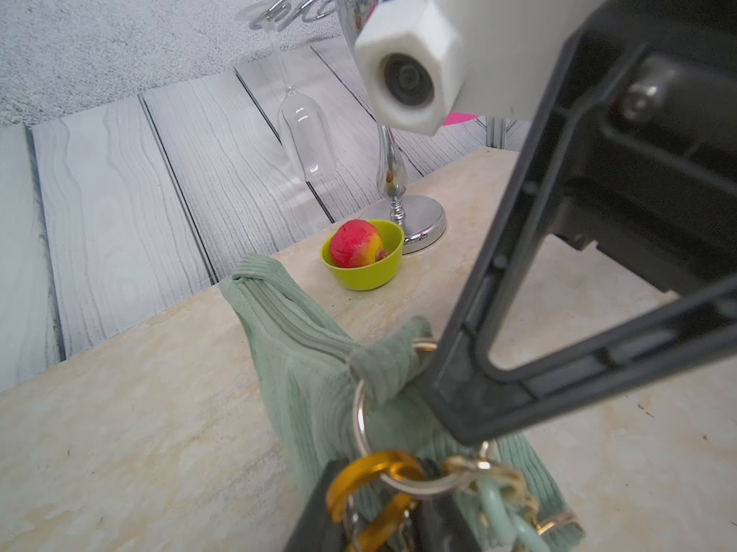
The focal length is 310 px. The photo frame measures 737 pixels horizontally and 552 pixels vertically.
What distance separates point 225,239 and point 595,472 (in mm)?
519

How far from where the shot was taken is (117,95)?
418 mm

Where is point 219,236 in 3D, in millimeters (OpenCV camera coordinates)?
(-236, -57, 498)

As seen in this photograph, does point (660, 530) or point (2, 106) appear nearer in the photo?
point (660, 530)

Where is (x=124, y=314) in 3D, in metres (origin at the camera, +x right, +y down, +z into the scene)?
(-0.351, 0.053, 0.444)

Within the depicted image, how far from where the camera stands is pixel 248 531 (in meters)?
0.214

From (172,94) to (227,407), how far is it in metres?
0.405

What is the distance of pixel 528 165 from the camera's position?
62 millimetres

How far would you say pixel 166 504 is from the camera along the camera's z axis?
240 mm

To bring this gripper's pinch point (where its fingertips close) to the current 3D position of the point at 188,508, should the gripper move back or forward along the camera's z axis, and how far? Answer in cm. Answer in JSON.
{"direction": "forward", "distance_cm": 14.2}

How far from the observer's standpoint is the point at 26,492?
271 millimetres

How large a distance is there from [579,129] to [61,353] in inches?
23.30

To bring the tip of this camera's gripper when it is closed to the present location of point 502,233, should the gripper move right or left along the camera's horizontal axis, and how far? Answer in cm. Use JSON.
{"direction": "right", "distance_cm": 2.6}

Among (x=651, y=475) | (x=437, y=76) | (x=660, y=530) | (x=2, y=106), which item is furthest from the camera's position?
(x=2, y=106)

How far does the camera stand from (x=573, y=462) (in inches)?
8.19

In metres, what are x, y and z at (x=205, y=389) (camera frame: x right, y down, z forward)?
(-0.171, 0.113, 0.320)

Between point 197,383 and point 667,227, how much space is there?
380 millimetres

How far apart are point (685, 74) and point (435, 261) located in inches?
14.18

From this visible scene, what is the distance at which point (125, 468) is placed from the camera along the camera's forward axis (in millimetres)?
270

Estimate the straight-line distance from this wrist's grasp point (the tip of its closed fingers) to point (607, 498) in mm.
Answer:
197

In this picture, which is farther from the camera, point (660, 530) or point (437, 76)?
point (660, 530)

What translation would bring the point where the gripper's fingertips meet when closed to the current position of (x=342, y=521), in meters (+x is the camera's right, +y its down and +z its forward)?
(-0.007, -0.003, -0.025)

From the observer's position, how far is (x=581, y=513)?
0.610 ft

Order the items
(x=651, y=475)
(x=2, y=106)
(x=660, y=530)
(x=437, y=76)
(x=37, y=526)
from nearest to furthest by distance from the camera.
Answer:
(x=437, y=76), (x=660, y=530), (x=651, y=475), (x=37, y=526), (x=2, y=106)

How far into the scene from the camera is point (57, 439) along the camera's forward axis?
1.011 ft

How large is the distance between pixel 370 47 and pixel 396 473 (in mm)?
116

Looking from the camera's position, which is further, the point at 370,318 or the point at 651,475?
the point at 370,318
